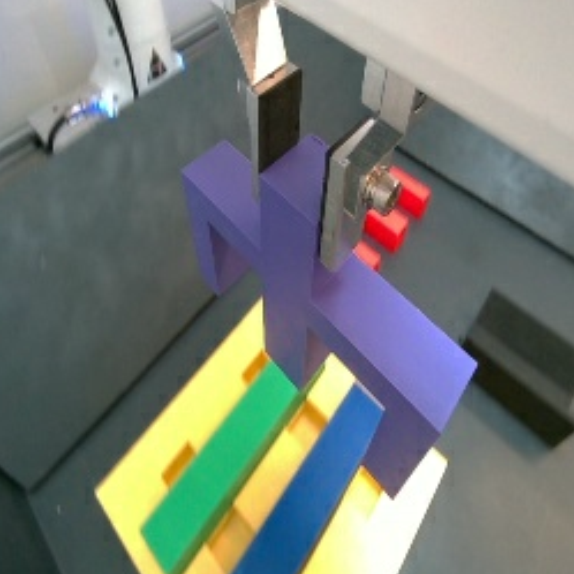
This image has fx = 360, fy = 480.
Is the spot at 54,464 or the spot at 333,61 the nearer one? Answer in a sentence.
That would be the spot at 54,464.
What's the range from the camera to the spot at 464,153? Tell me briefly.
Somewhere near 58.4 cm.
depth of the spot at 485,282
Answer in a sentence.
The camera is 50.4 cm from the spot at 485,282.
